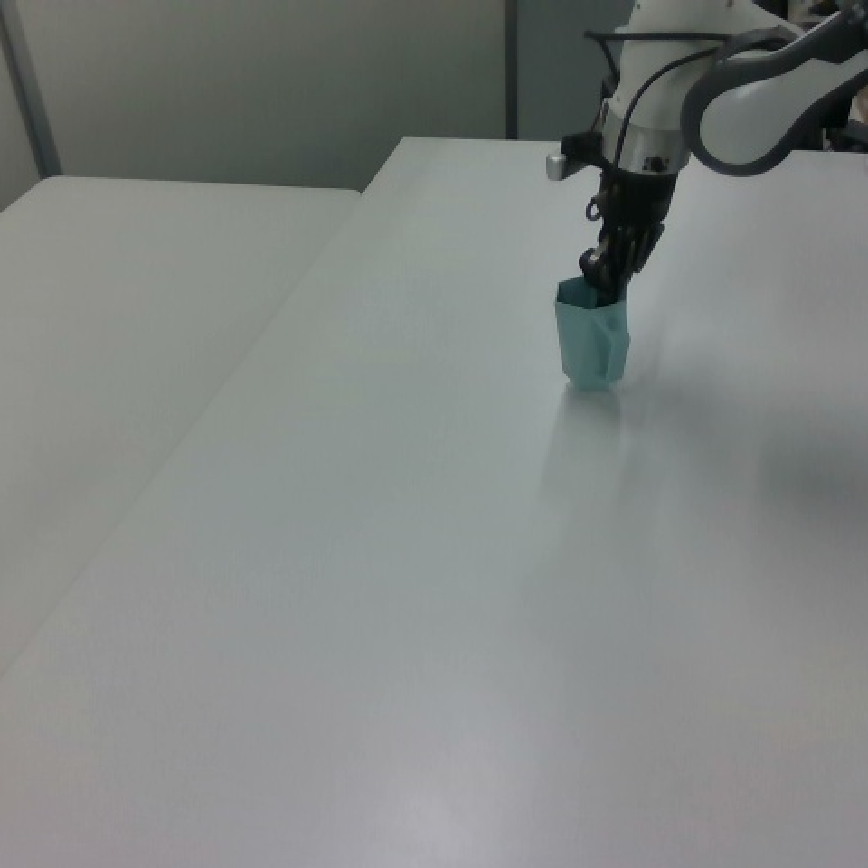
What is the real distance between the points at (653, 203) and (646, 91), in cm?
12.1
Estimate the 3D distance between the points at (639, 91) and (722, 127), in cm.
12.9
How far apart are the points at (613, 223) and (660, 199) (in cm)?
5.1
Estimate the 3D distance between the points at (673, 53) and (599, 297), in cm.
29.3
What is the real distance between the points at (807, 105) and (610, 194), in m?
0.241
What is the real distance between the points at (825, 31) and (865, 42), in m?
0.031
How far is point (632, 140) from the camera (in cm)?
107.1
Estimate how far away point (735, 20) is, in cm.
99.3
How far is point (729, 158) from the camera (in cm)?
95.4
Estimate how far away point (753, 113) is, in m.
0.925
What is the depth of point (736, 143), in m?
0.942
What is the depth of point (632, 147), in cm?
107.5
